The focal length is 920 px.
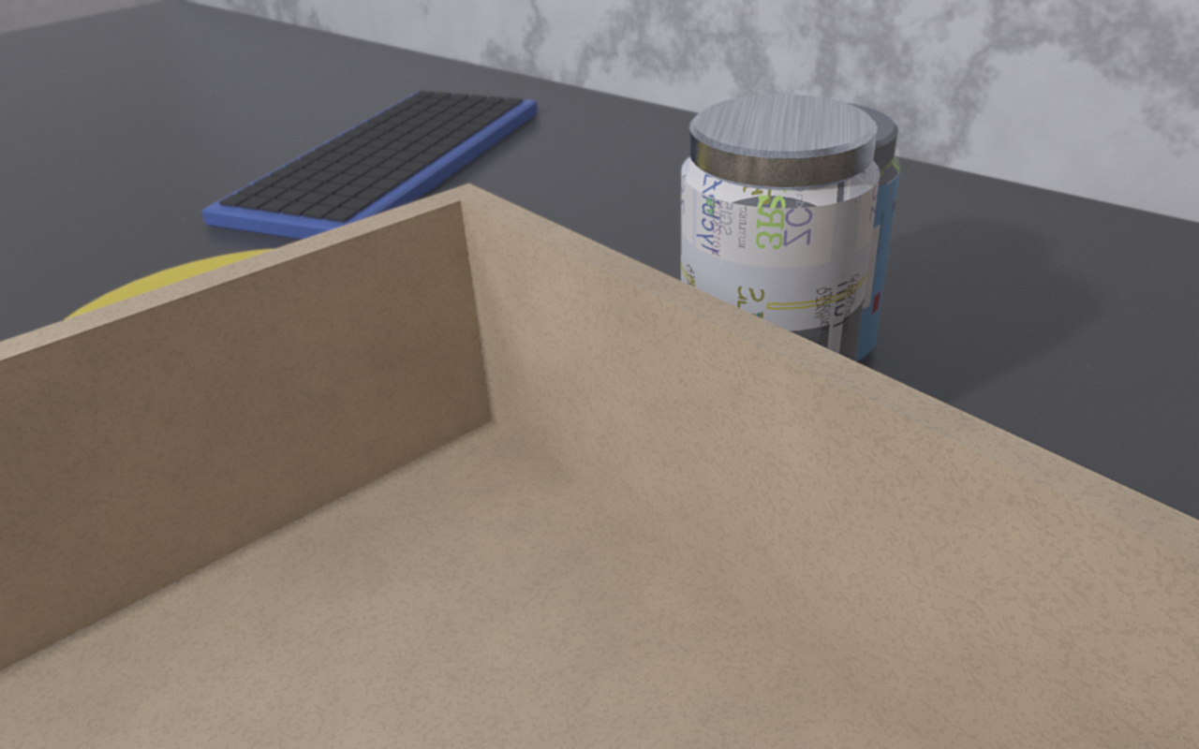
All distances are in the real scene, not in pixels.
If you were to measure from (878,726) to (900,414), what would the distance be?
0.118 metres

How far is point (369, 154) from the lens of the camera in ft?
2.444

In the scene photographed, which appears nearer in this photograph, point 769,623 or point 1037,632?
point 1037,632

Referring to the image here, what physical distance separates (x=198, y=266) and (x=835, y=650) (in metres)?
0.469

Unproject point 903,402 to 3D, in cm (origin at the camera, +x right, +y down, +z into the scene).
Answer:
(8.5, 0.8, 25.5)

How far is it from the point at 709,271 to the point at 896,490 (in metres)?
0.135

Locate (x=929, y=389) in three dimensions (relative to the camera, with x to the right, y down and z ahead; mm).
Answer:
(168, 7, 465)

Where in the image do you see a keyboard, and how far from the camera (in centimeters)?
(372, 165), 72.4 centimeters

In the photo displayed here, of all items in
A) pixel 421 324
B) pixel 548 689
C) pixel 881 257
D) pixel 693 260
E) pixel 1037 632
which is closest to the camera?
pixel 1037 632

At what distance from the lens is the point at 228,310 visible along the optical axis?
341mm

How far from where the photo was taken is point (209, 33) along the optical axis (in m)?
1.217

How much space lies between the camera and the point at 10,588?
329 mm

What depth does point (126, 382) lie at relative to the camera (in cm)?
32.7

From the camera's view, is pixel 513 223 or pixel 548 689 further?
pixel 513 223

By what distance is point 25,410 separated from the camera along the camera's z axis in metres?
0.308

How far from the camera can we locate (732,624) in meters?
0.341

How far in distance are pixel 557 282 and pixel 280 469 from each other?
0.143 m

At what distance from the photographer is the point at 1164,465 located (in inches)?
16.07
